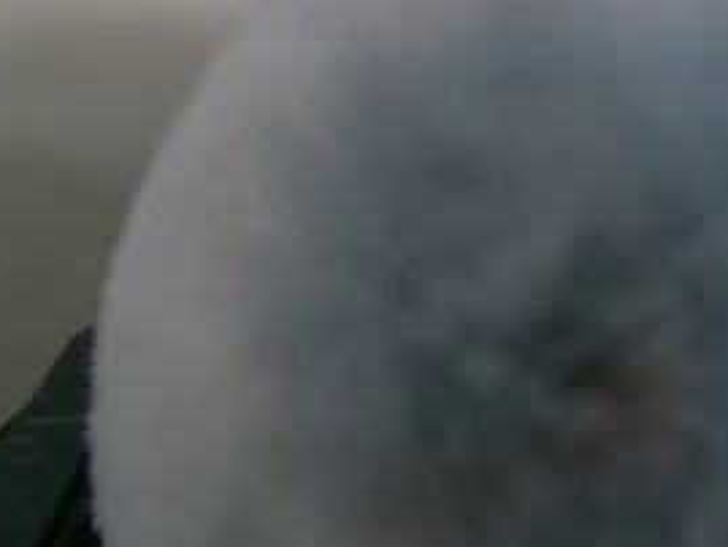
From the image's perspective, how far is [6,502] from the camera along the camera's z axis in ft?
0.234

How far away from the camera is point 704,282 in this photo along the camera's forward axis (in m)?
0.054

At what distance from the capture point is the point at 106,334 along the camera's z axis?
2.73 inches

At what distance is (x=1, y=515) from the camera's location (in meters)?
0.070
